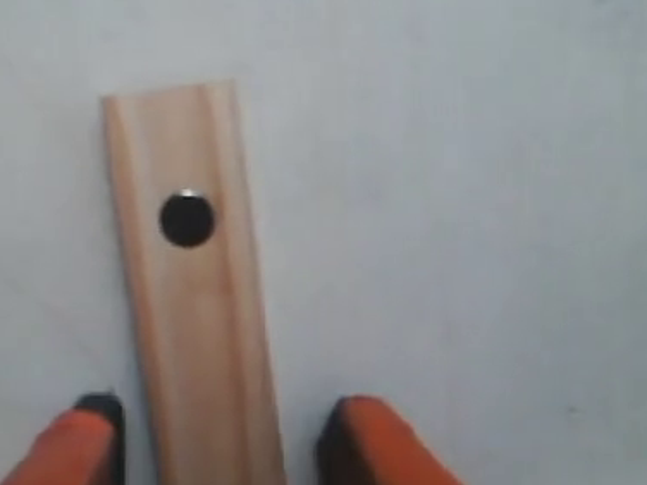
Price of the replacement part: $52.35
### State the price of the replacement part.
$52.35

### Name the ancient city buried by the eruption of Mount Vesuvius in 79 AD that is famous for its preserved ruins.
Pompeii

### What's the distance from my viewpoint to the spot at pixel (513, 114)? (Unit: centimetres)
about 11.9 cm

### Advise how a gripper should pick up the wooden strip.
Grip it across its long sides.

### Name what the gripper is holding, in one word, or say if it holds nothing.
Nothing

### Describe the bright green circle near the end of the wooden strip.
The circle is black, not green.

